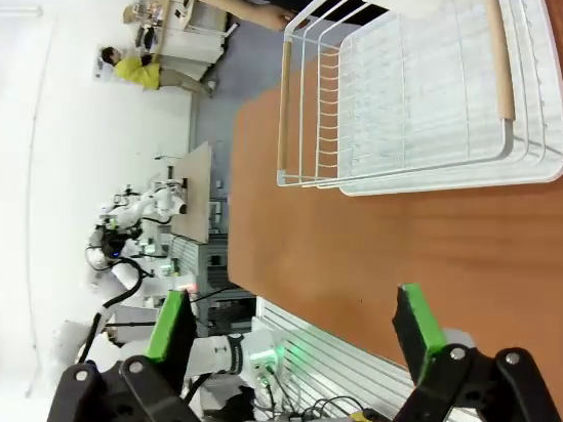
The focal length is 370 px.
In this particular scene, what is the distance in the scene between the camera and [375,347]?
1.938 ft

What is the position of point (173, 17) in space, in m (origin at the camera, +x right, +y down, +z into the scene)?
(-1.441, -2.529, 4.292)

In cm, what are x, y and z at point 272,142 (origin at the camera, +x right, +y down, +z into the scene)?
(-2.6, -18.7, 101.1)

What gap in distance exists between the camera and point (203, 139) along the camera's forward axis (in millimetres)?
5206

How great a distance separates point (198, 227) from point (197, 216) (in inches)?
2.88

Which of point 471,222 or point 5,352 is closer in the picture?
point 471,222

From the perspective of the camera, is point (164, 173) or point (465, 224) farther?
point (164, 173)

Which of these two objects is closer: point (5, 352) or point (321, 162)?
point (321, 162)

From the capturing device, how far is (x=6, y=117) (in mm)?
4237

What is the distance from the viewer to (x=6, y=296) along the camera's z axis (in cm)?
428.4

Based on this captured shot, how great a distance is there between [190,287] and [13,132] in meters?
4.297

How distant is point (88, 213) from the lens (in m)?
4.916

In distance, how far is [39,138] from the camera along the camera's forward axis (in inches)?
177.66

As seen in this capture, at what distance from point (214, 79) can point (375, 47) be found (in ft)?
16.007

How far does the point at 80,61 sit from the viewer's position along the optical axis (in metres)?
4.716

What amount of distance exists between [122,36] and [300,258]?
18.414 ft

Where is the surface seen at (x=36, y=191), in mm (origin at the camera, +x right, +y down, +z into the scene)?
(-3525, -277, 4520)

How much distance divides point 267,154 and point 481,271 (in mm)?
729

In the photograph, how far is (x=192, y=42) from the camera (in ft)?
14.614

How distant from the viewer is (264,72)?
139.28 inches

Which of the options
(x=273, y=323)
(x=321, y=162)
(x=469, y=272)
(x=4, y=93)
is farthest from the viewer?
(x=4, y=93)

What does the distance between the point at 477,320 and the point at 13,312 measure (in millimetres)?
5915

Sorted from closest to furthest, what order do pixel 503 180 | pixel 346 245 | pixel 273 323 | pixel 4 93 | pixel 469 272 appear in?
pixel 503 180 → pixel 469 272 → pixel 346 245 → pixel 273 323 → pixel 4 93
